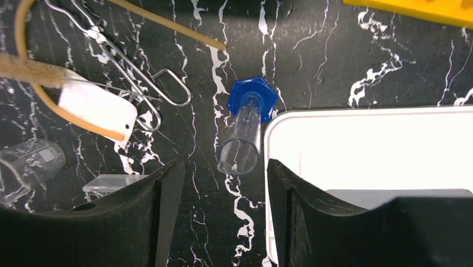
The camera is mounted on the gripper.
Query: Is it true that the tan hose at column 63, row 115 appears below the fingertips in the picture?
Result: no
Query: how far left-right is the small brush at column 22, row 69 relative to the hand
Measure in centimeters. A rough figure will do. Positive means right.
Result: -23
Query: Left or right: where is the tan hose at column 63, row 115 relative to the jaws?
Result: left
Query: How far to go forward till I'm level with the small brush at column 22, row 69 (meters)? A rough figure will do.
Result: 0.14
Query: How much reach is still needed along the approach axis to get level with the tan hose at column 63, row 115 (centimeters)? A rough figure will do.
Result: 13
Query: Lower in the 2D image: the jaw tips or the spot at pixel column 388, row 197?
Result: the spot at pixel column 388, row 197
